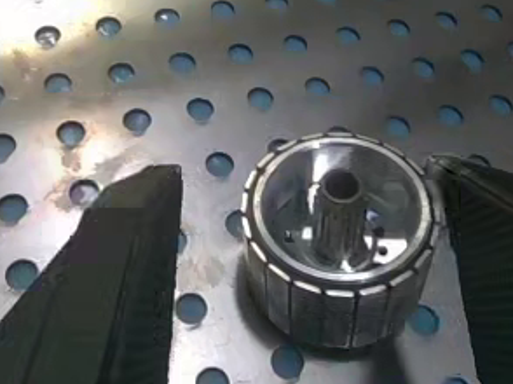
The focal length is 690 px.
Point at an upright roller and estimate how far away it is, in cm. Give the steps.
Location: (341, 238)
Endpoints: (339, 130), (339, 349)
Span in pixels = 349 - 130 = 219 px
True span ≈ 4.2 cm
Depth = focal length * true span / span in pixels = 690 * 4.2 / 219 = 13.2 cm
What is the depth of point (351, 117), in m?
0.17
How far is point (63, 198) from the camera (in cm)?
14.7
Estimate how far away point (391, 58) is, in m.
0.18
